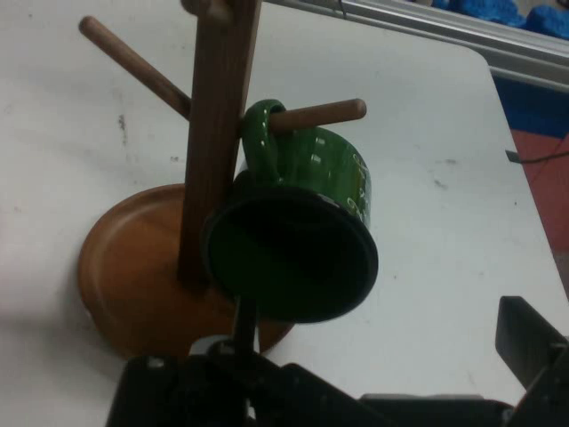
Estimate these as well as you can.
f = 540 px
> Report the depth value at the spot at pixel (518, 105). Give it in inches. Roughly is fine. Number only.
38
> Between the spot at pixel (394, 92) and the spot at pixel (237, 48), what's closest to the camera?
spot at pixel (237, 48)
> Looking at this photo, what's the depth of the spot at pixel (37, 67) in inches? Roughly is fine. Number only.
20
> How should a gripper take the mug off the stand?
Grip the mug securely and slide it outward along its peg until the handle clears the end, without tipping the stand.
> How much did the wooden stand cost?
The photo can't show what the wooden stand cost, so I can't tell.
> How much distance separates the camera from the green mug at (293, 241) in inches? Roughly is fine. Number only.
13
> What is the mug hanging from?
The mug is hanging by its handle from a wooden peg on the stand.
